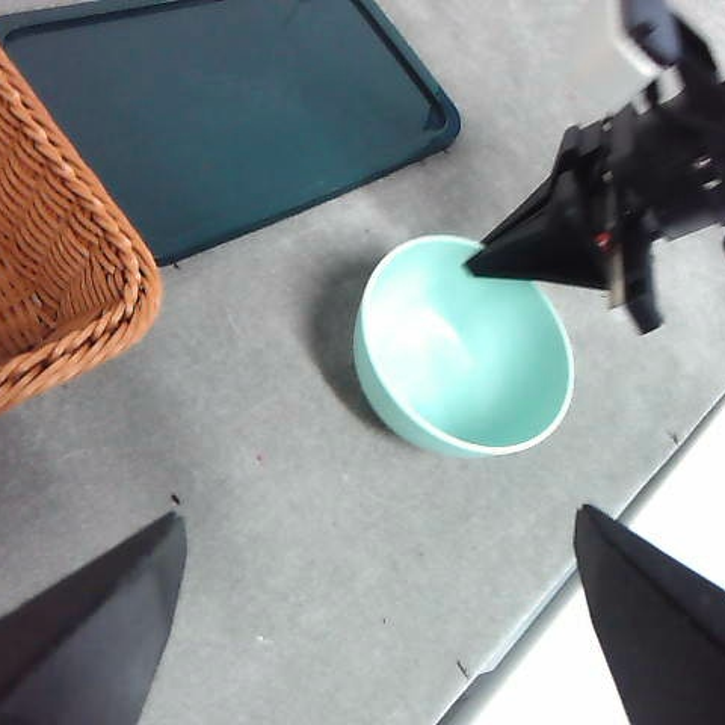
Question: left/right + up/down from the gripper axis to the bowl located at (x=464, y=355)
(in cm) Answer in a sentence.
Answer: It's 4.8 centimetres right and 6.8 centimetres down in the gripper's frame.

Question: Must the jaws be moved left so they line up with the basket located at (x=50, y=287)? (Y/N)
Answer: Y

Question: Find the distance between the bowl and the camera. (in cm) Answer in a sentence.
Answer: The distance from the camera to the bowl is 41.0 centimetres.

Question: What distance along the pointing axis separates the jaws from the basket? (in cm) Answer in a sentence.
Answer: The axial distance from the jaws to the basket is 19.4 centimetres.

